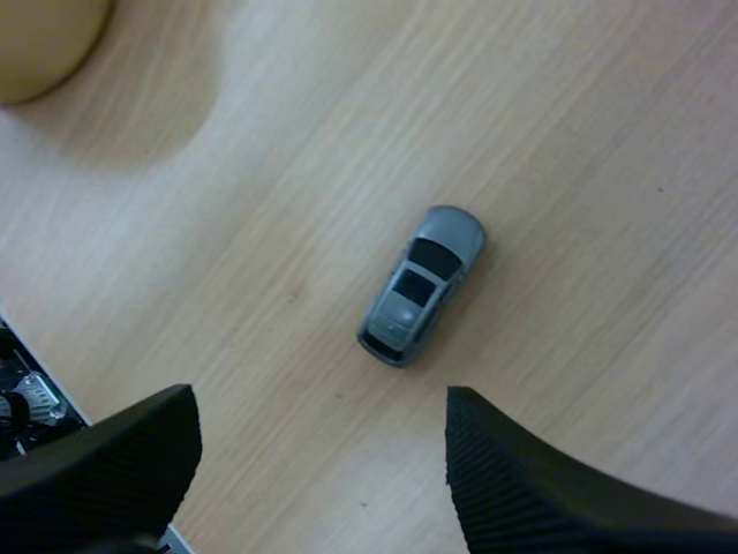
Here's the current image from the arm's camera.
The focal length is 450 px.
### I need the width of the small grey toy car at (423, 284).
2.4 centimeters.

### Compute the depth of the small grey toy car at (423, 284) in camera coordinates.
16.7 centimeters.

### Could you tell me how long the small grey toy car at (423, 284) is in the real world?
6.7 centimeters.

